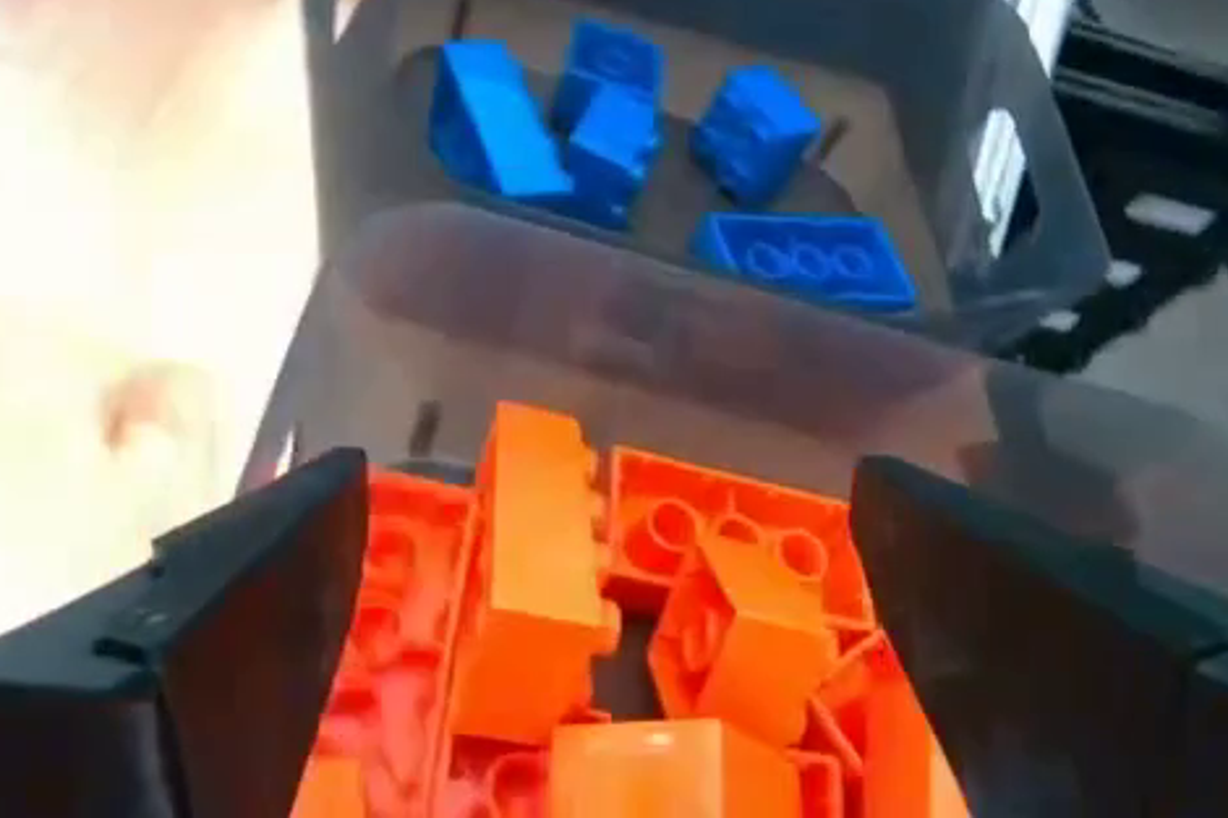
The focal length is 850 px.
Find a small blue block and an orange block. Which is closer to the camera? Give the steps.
Small blue block: pixel (756, 129), depth ~ 27.4 cm
Orange block: pixel (745, 638), depth ~ 14.5 cm
Compare the depths: 14.5 < 27.4
Closer: orange block
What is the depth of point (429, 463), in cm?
18.3
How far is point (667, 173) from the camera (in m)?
0.294
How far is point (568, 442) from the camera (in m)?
0.170
